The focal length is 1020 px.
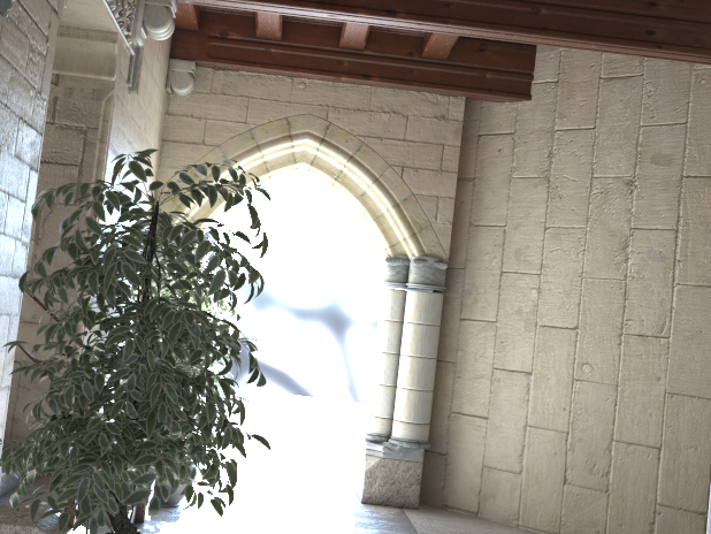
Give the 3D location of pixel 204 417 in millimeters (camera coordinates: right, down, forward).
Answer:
(-417, 414, 2794)

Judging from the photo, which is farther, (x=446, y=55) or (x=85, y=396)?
(x=446, y=55)

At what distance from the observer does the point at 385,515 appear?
267 inches

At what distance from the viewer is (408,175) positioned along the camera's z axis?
7301 millimetres

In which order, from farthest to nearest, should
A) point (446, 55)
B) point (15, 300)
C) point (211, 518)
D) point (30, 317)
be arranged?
1. point (446, 55)
2. point (211, 518)
3. point (30, 317)
4. point (15, 300)

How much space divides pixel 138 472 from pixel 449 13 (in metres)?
3.67

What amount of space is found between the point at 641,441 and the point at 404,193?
230 cm

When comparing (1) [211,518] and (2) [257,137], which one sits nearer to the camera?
(1) [211,518]

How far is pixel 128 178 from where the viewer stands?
590cm

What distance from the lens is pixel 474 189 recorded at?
7.48 metres

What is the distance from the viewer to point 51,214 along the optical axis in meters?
5.08

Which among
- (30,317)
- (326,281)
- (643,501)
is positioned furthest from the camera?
(326,281)

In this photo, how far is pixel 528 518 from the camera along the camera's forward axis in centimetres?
688

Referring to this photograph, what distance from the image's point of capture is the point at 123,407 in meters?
2.67

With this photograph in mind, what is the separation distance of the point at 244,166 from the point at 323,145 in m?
0.59

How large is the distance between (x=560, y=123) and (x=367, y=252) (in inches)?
101

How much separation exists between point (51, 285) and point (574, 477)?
476cm

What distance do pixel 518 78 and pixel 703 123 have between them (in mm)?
1369

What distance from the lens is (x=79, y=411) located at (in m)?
2.92

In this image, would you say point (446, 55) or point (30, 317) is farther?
point (446, 55)

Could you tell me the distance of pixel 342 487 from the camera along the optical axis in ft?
25.4

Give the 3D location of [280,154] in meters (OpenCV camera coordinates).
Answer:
(-0.55, -0.81, 7.36)

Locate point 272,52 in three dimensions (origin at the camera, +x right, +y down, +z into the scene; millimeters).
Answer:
(-588, -1511, 7142)
